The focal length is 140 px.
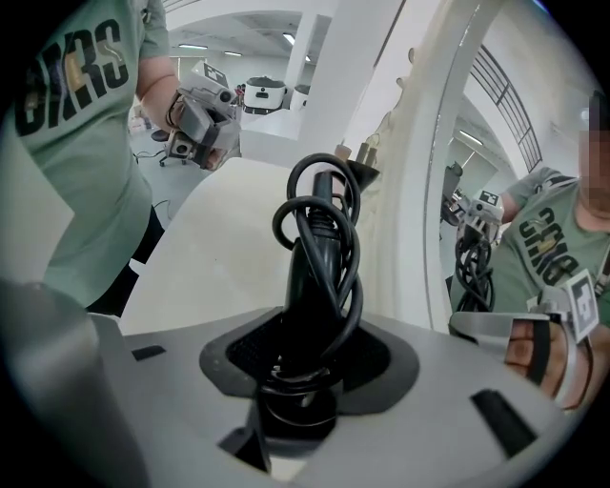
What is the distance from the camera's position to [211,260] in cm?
25.0

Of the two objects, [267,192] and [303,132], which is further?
[303,132]

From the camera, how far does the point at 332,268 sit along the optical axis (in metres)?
0.091

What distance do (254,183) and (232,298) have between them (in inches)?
12.28

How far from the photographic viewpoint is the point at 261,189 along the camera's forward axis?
0.380 meters

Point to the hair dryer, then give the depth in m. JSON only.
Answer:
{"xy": [319, 253], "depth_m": 0.087}

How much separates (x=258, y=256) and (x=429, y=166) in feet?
1.000

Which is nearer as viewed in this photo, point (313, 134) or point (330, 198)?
point (330, 198)

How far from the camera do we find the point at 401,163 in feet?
0.440

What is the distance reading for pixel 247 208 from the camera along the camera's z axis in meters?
0.334

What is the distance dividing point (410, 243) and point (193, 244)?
36.4 cm

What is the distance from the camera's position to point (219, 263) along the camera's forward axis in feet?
0.827

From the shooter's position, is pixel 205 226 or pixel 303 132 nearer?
pixel 205 226

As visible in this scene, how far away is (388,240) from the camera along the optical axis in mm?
139

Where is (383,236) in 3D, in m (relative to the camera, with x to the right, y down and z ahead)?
(0.085, -0.004, 0.147)

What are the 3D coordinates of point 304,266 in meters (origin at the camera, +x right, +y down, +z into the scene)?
(-0.001, 0.016, 0.091)

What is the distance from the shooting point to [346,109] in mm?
538

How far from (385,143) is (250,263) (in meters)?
0.323
